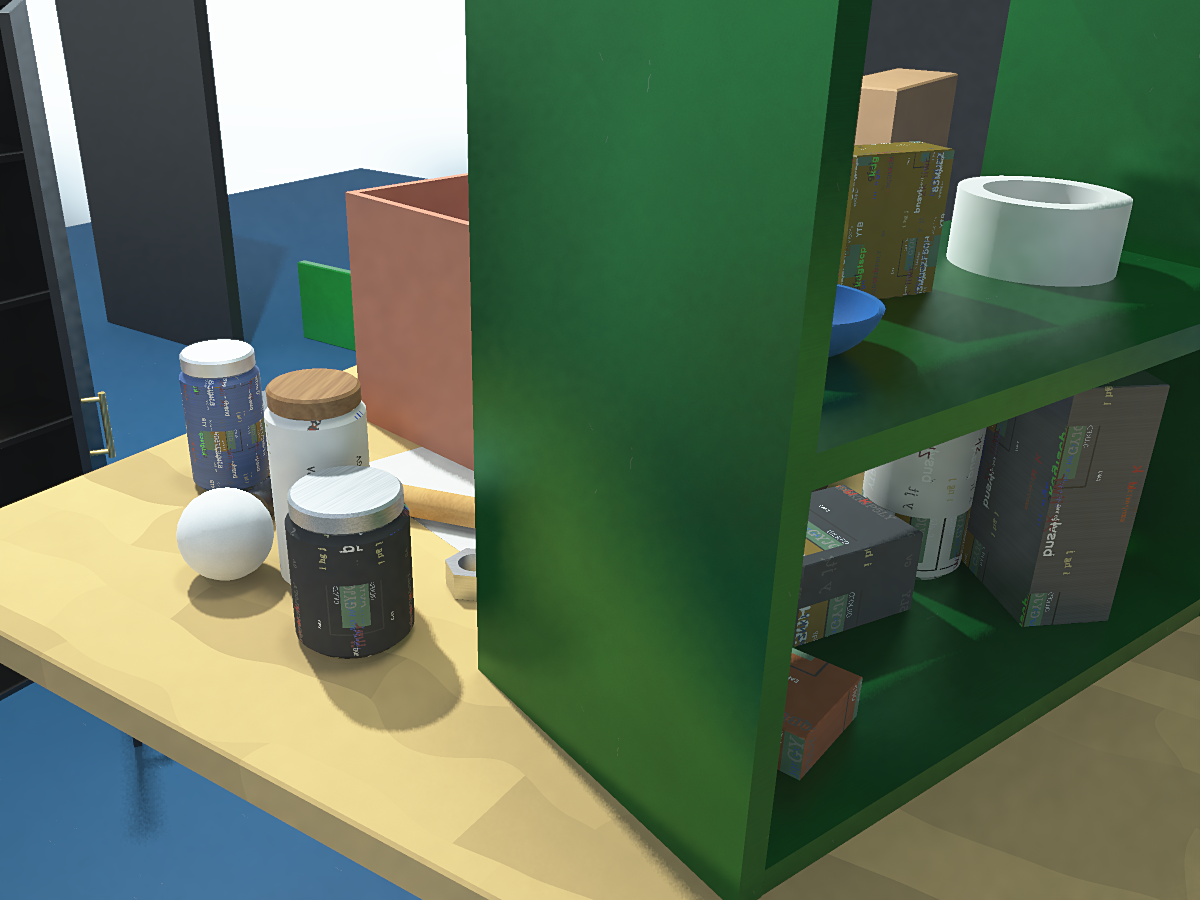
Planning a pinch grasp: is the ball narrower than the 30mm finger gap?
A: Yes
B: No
B

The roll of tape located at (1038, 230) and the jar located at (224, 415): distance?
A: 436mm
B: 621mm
B

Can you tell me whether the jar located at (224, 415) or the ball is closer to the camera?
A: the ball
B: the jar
A

